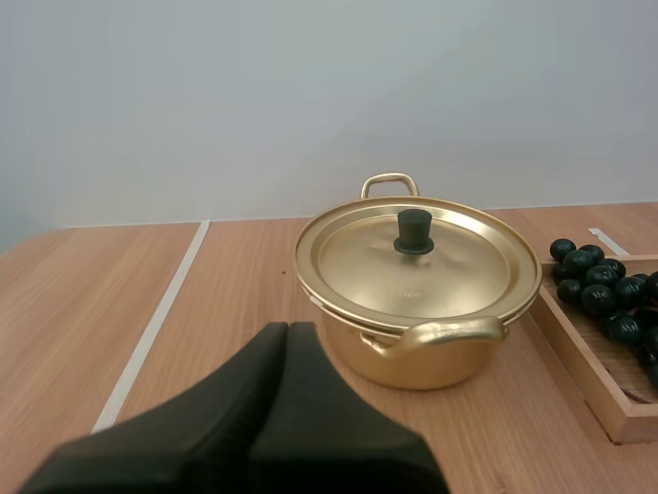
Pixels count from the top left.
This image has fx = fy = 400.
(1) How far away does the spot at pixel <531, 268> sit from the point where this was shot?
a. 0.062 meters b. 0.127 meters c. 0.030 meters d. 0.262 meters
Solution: d. 0.262 meters
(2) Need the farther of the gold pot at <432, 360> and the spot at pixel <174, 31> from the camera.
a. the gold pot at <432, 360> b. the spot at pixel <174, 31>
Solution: b. the spot at pixel <174, 31>
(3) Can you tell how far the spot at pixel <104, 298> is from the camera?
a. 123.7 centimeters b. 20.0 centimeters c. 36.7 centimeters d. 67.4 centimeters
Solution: c. 36.7 centimeters
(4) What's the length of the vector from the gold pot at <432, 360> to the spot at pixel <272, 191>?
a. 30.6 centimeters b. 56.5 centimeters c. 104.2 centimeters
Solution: a. 30.6 centimeters
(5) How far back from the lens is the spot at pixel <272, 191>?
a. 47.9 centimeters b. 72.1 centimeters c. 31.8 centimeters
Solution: a. 47.9 centimeters
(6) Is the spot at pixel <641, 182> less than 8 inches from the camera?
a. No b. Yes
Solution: a. No
